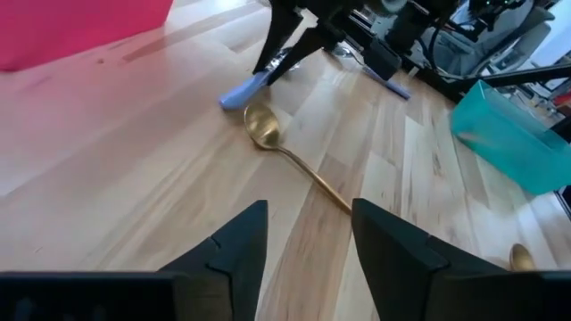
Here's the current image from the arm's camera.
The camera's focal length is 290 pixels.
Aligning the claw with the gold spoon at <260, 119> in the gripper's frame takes 32 millimetres to the left and 8 millimetres up.
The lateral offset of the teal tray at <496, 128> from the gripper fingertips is 293 millimetres to the right.
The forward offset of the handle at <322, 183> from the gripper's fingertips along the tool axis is 119 millimetres.
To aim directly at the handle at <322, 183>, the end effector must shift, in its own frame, down.
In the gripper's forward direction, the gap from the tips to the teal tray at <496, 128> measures 314 millimetres.
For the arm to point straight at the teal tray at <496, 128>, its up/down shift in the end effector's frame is 40 millimetres down.
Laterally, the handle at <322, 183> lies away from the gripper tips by 18 millimetres to the right.
